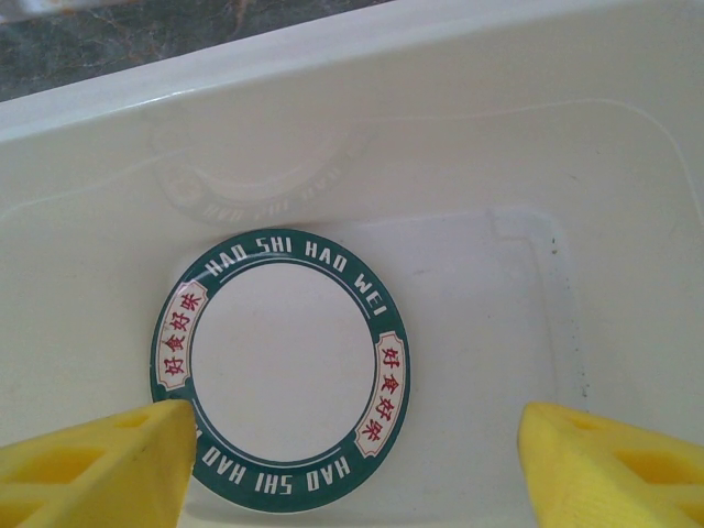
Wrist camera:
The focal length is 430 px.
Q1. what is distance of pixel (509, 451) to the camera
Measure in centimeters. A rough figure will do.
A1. 26 cm.

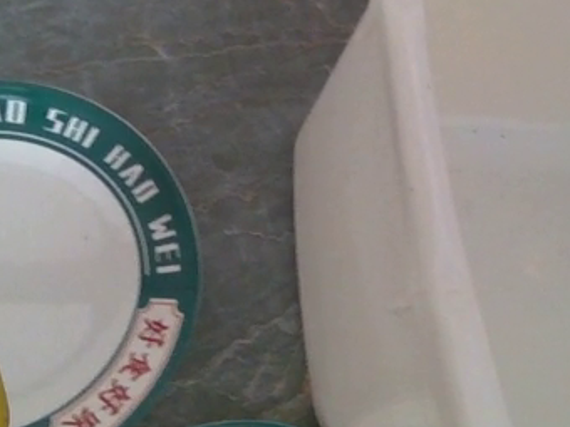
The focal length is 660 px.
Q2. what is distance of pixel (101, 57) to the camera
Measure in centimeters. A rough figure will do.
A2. 35 cm.

